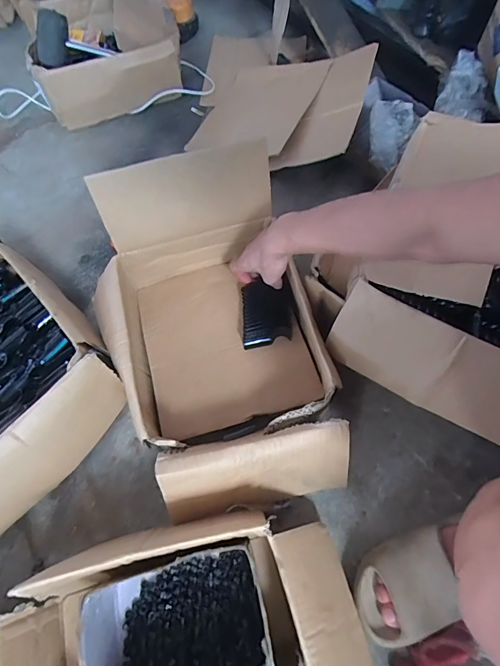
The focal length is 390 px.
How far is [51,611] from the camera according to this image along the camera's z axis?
1.715 feet

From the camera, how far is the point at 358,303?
0.526 metres

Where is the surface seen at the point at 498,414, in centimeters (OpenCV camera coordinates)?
(32.3, 10.6, 51.3)

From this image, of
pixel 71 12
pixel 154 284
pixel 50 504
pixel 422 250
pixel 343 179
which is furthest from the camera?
pixel 71 12

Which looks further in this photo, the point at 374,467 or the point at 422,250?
the point at 374,467

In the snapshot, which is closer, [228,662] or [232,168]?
[228,662]

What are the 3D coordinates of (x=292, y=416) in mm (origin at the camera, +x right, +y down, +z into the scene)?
(59, 115, 544)

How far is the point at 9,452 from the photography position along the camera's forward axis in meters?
0.542

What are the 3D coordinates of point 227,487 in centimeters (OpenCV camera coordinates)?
(-3.0, 20.9, 53.5)

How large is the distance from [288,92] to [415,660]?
3.787 feet

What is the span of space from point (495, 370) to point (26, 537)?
70.1 cm

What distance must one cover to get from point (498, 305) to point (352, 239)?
22.9 centimetres

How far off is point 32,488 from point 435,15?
1.122 metres

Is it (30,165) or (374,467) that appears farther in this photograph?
(30,165)

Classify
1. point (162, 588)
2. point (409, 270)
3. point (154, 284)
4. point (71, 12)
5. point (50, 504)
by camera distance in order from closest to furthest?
1. point (409, 270)
2. point (162, 588)
3. point (50, 504)
4. point (154, 284)
5. point (71, 12)

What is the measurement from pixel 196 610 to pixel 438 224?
1.812 feet

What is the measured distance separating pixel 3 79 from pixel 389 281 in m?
1.229

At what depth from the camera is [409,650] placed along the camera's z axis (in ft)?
1.678

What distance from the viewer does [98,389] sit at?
24.08 inches

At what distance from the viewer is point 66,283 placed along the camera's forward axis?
79.5 centimetres

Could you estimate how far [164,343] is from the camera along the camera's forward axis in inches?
26.67

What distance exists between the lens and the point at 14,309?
64.9cm

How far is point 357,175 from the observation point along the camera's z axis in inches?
33.85
